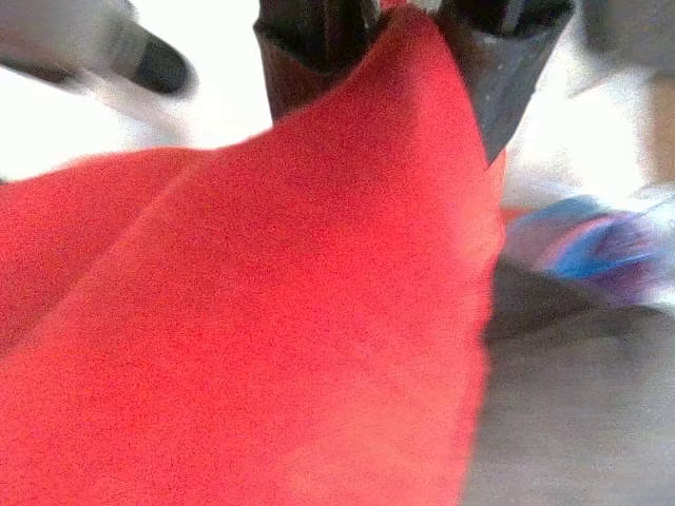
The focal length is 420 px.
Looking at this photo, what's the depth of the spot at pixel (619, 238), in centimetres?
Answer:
64.5
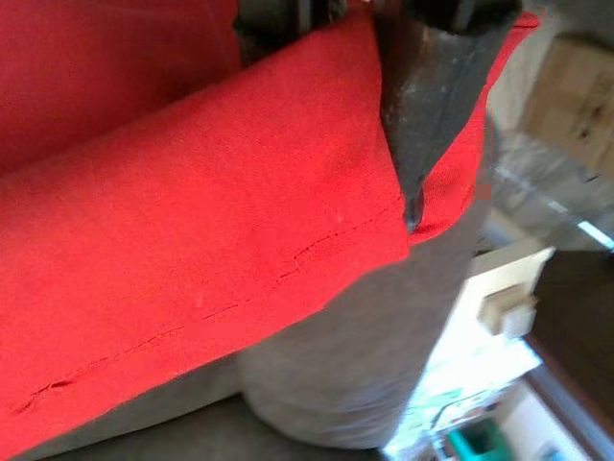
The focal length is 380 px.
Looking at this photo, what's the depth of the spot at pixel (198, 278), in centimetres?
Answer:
6.4
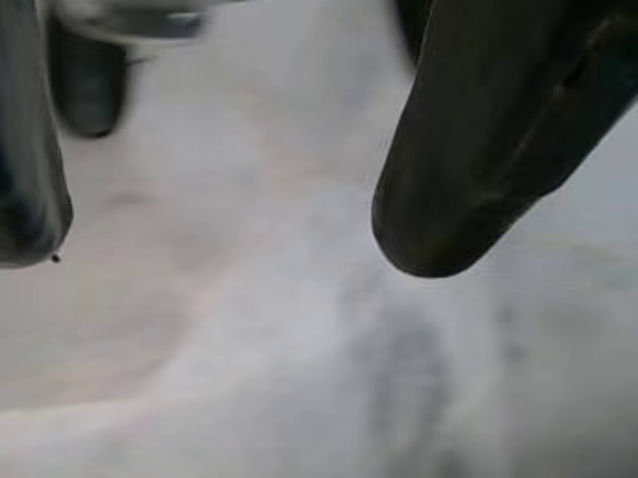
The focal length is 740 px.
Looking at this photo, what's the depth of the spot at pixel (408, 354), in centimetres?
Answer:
69.7
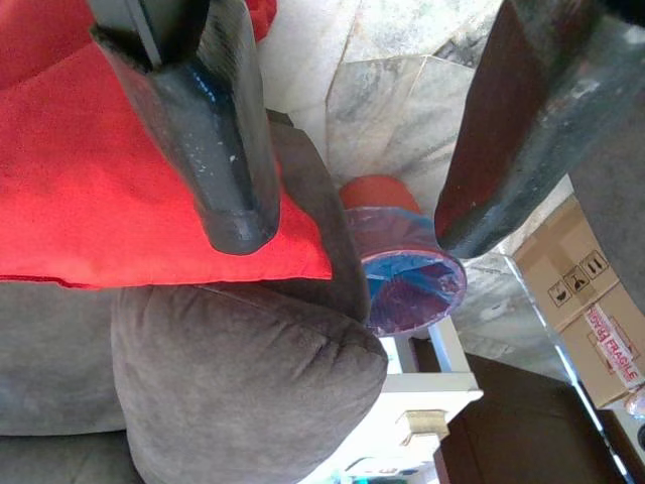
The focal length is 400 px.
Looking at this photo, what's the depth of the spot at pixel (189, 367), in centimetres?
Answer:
32.3
